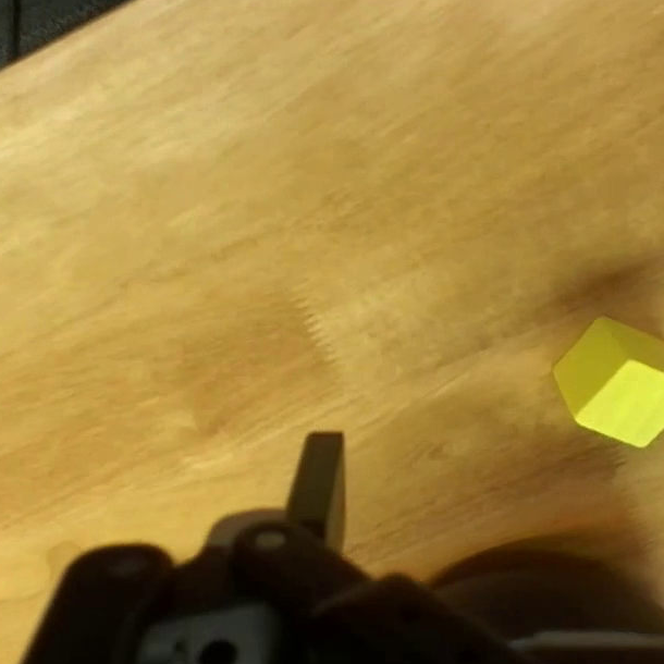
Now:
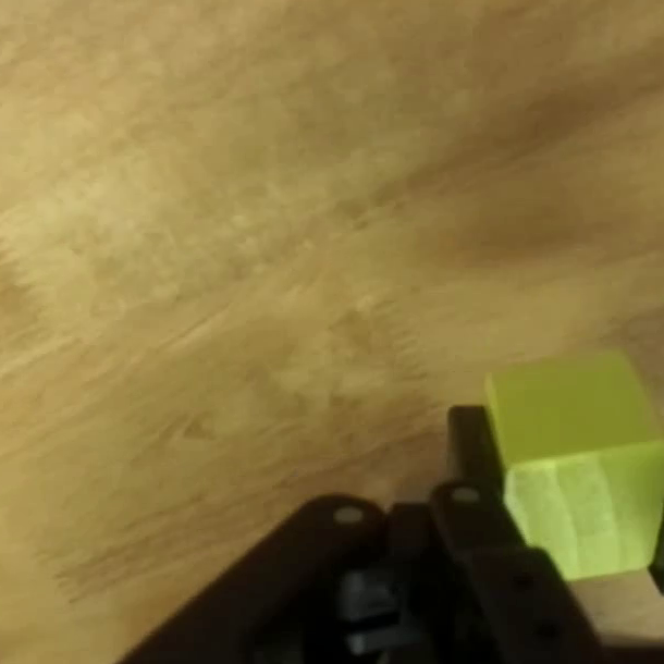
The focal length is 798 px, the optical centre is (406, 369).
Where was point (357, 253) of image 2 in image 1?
[567, 327]
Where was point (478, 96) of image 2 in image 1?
[659, 226]
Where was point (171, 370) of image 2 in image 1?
[425, 413]
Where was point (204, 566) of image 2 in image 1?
[427, 551]
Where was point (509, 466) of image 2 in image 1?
moved
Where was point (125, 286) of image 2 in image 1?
[402, 357]
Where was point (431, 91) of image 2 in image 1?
[629, 224]
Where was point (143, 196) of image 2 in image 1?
[425, 297]
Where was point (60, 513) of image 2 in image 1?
hidden
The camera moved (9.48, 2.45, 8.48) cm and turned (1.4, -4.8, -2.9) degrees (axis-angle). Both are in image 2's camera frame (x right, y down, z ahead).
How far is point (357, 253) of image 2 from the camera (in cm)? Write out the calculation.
Same point in image 1: (567, 327)
Lens distortion: small
Corrected for the turn = (567, 327) rotated by (-1.4, 4.8, 2.9) degrees = (639, 356)
Disparity in x = 639 - 357 = 282 px
Pixels from centre = 639 - 406 = 233 px
Depth = (focal length * move right - pixels from centre * move ahead) / disparity = (798 * 9.48 - 233 * 8.48) / 282 = (7565.04 - 1975.84) / 282 = 5589.2 / 282 = 19.8 cm
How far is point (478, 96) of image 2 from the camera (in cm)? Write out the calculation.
Same point in image 1: (659, 226)
Lens distortion: small
Corrected for the turn = (659, 226) rotated by (-1.4, 4.8, 2.9) degrees = (740, 257)
Disparity in x = 740 - 478 = 262 px
Pixels from centre = 740 - 406 = 334 px
Depth = (focal length * move right - pixels from centre * move ahead) / disparity = (798 * 9.48 - 334 * 8.48) / 262 = (7565.04 - 2832.32) / 262 = 4732.72 / 262 = 18.1 cm
